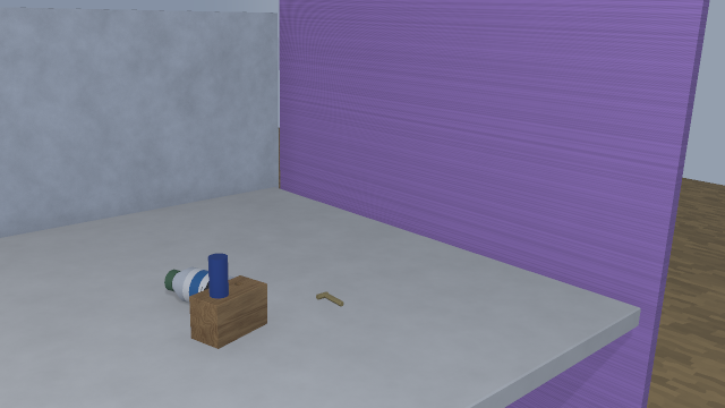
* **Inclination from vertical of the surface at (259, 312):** 0 deg
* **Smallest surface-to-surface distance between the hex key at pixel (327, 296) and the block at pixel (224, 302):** 10.0 cm
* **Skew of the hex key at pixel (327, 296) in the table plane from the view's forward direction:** 39 deg
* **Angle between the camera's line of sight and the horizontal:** 16 deg
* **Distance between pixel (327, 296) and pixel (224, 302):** 19.0 cm
